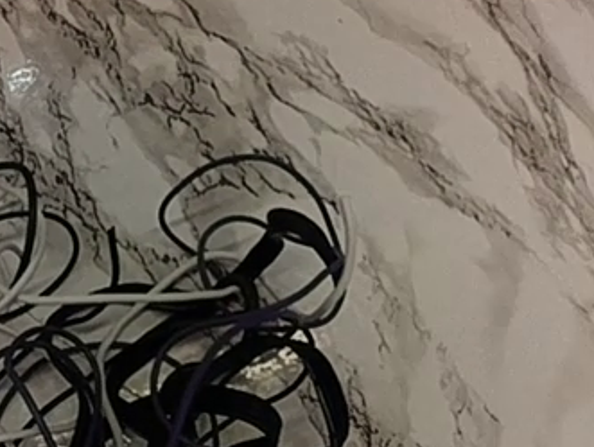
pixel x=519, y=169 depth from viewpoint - 26cm
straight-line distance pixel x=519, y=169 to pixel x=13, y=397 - 22cm
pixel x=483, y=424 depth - 21cm
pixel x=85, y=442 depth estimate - 14cm
